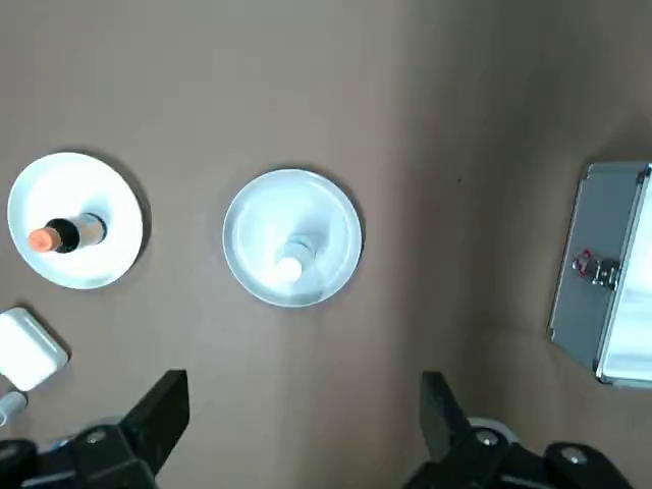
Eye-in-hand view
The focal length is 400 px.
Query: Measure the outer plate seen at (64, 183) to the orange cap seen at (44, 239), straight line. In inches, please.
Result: 4.5 in.
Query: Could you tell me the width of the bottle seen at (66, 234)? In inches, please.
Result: 1.5 in.
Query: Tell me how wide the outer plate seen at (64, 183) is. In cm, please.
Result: 18.5 cm.
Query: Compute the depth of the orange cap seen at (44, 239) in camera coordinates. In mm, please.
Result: 449 mm.
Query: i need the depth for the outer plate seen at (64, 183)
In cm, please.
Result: 52.7 cm.
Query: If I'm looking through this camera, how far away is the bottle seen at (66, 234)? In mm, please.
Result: 472 mm.
